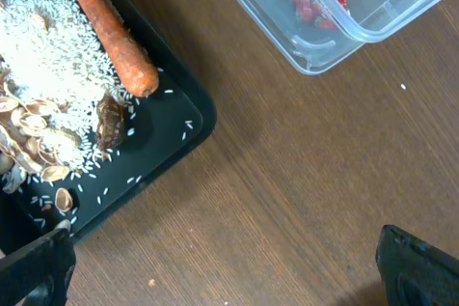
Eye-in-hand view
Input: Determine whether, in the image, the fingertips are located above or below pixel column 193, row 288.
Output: above
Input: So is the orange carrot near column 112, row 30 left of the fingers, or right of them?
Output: left
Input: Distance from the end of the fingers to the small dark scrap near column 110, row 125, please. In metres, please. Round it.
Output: 0.19
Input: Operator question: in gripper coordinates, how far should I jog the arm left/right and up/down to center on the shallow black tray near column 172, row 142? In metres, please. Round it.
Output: 0.05 left and 0.06 down
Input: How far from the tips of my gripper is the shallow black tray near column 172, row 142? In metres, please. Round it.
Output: 0.19
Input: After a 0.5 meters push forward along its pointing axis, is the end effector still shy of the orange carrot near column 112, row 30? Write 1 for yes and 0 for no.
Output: 0
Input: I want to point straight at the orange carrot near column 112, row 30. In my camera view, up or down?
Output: up
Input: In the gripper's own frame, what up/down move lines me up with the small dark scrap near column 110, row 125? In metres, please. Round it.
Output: 0.03 down
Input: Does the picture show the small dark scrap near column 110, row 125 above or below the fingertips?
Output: above
